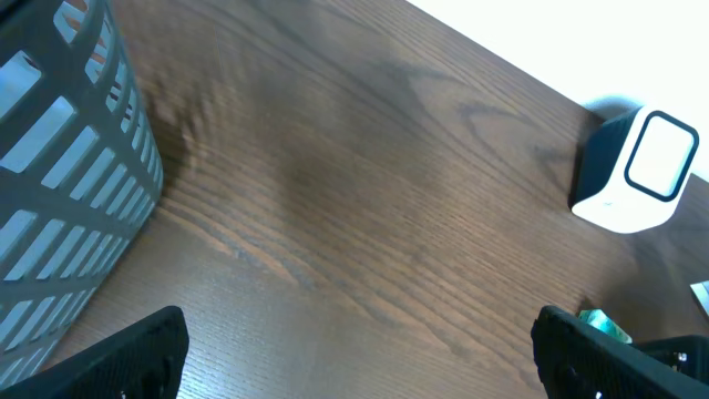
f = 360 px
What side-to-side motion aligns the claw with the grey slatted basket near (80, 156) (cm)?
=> 14.4 to the left
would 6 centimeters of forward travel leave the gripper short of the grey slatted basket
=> yes
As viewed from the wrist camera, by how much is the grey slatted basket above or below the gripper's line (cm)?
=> 1.1 up
